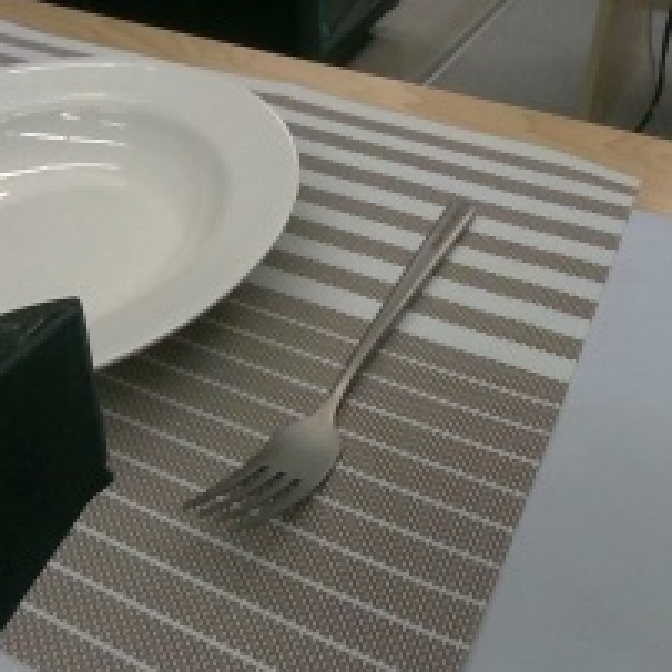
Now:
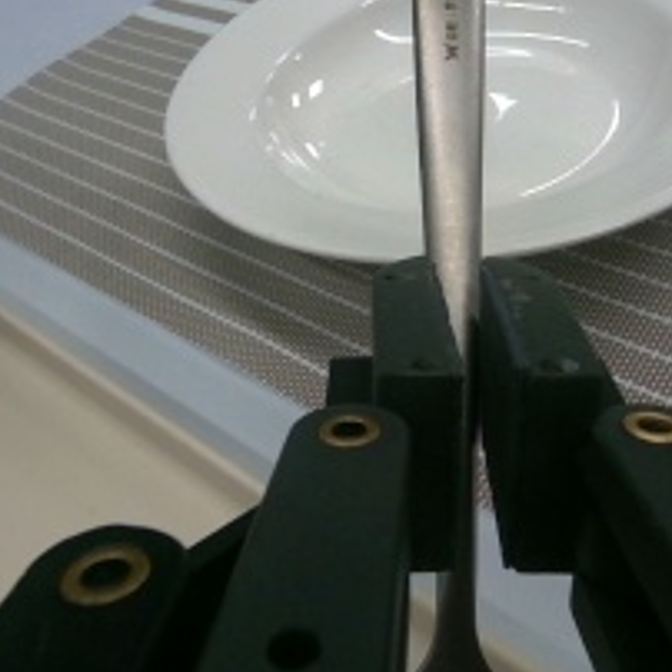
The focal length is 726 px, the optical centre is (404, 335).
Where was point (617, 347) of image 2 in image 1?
[122, 464]
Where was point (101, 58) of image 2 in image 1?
out of view
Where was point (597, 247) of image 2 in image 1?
[131, 369]
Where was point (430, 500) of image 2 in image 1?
on the gripper
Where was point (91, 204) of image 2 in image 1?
out of view
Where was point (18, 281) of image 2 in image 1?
out of view
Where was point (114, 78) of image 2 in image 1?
out of view
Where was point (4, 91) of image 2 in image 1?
out of view
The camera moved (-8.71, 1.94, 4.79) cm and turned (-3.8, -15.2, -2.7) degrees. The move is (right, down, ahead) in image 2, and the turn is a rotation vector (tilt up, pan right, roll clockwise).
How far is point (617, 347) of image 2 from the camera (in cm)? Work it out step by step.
Match in image 1: (122, 464)
Lens distortion: small
With the camera's turn undone = (122, 464) rotated by (3.8, 15.2, 2.7) degrees = (325, 400)
Shift in x = 325 - 617 = -292 px
Pixels from centre = 325 - 404 = -79 px
Depth = (focal length · move right - pixels from centre · move ahead) / shift = (726 · (-8.71) - (-79) · 4.79) / (-292) = (-6323.46 - (-378.41)) / (-292) = -5945.05 / (-292) = 20.4 cm
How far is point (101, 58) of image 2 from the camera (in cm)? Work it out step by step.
Match in image 1: out of view, so can't triangulate
Estimated depth ≈ 37.2 cm
